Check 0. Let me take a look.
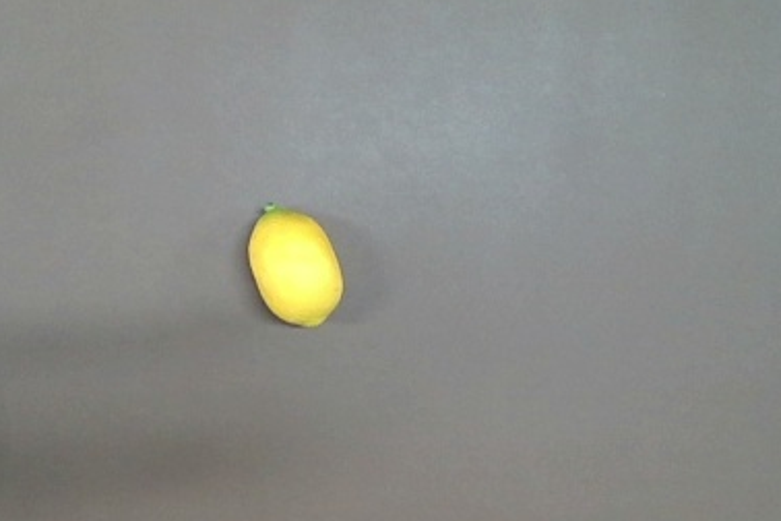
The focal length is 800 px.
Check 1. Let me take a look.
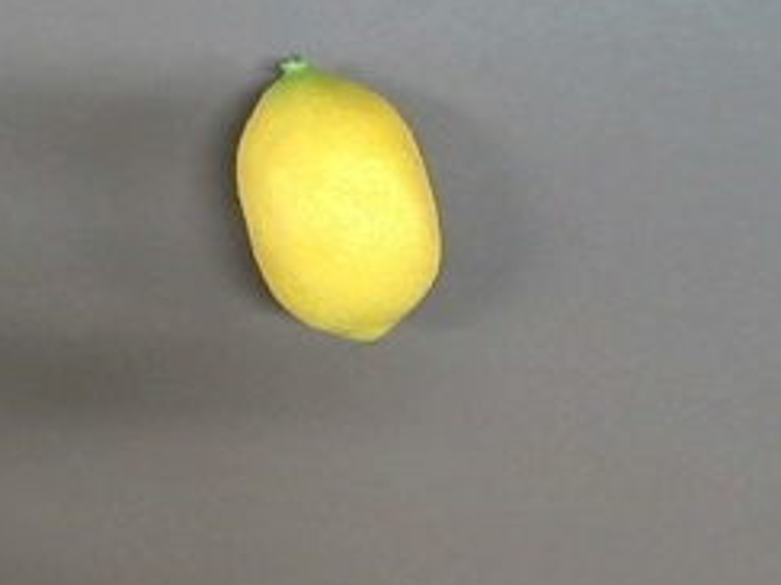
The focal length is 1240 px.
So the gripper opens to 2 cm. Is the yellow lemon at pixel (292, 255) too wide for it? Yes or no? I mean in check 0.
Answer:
Yes
